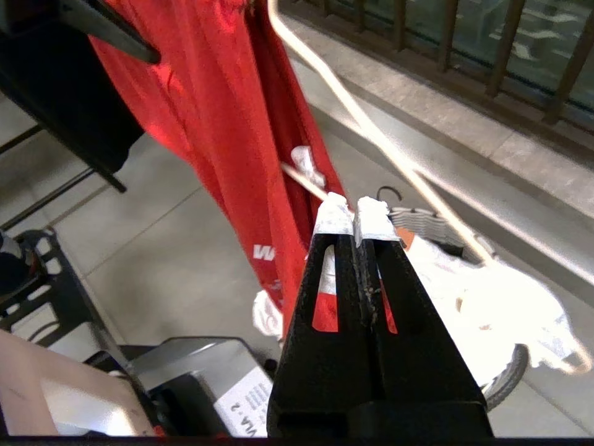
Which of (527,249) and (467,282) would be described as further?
(527,249)

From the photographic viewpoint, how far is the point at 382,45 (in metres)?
0.97

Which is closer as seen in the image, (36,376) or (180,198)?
(36,376)

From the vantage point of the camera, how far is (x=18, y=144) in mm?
1593

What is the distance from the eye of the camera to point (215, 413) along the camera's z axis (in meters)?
0.67

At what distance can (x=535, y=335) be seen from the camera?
1.655 feet

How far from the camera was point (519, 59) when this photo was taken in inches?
29.37

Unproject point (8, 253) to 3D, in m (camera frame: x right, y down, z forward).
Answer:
(-0.400, 0.043, 0.575)

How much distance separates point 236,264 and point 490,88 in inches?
29.09

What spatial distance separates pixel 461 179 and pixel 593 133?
0.983 feet

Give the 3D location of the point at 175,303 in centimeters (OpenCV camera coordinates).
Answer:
(-31.9, 21.5, 107.7)

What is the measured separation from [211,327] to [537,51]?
0.92m

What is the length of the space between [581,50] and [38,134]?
1763 mm

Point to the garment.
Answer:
[216,105]

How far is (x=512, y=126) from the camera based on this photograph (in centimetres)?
80.5

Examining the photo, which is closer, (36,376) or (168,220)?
(36,376)

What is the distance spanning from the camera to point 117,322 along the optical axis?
1.10 metres

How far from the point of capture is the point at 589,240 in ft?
2.43
